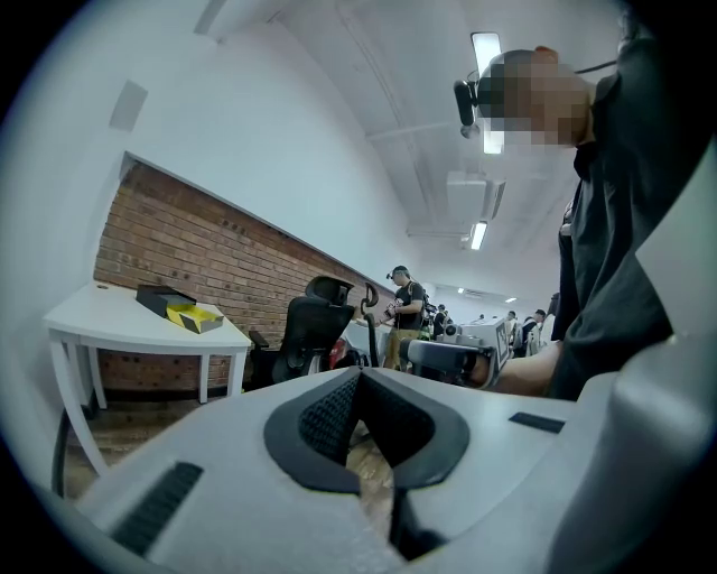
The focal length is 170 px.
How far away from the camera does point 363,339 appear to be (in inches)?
79.29

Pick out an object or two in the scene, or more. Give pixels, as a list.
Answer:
- flat dark box [161,296]

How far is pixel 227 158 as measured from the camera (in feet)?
2.459

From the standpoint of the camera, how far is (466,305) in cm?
419.8

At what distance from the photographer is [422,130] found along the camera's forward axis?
1659 mm

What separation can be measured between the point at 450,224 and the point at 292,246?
11.125ft

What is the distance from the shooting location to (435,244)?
14.226 feet

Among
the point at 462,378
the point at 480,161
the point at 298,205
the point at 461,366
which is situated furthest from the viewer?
the point at 480,161

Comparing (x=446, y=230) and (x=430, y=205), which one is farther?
(x=446, y=230)

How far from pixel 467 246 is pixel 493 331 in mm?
4148

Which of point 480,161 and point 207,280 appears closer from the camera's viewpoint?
point 207,280

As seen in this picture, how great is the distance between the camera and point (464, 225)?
10.316ft

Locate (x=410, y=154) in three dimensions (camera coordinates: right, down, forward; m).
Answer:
(0.764, -1.867, 2.045)

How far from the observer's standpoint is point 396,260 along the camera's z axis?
3.372m

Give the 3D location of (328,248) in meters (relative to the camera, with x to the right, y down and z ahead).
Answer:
(-0.293, -0.359, 1.698)

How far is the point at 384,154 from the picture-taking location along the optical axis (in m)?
2.165

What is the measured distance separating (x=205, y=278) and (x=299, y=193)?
3.167ft

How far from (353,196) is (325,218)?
56.2cm
